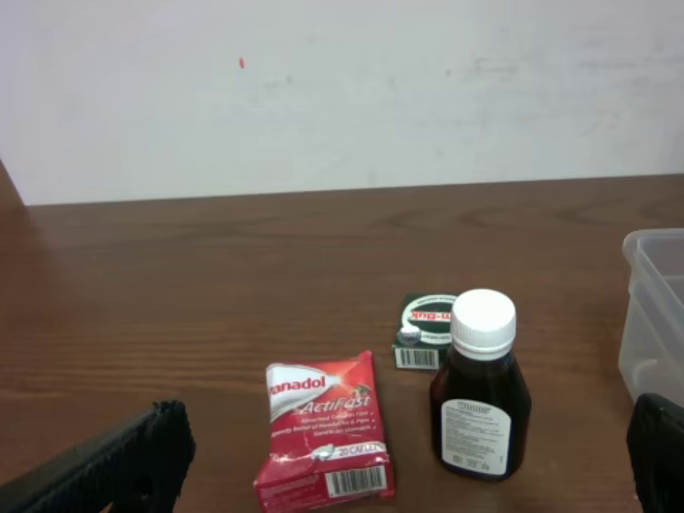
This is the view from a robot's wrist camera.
Q: To push the white cap at [482, 308] away from the red Panadol pack, which side of the white cap at [482, 308] does my hand go on, right or left, from the camera's view?
A: left
Q: Facing the lens head-on, would the white cap at [482, 308] be off to your right or left?
A: left
Q: Using top-left origin pixel coordinates, which of the white cap at [482, 308] or the red Panadol pack has the maximum vertical coordinate?
A: the red Panadol pack
